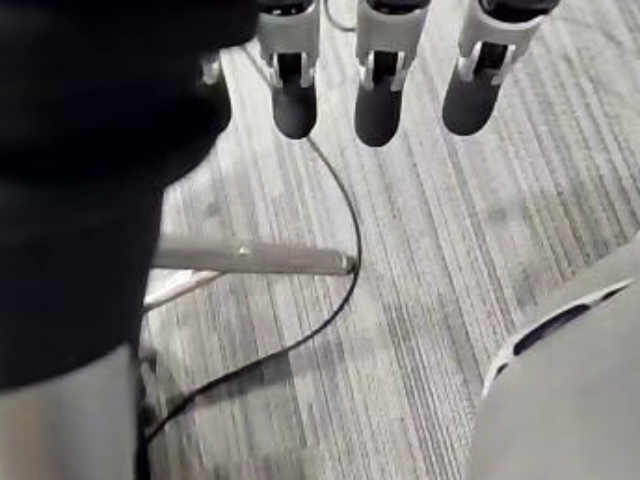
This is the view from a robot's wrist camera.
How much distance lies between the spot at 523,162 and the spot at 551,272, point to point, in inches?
roughly 5 inches
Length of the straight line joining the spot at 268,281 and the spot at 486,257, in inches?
roughly 11 inches
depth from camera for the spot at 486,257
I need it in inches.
roughly 24 inches
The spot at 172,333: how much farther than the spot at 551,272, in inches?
roughly 10 inches
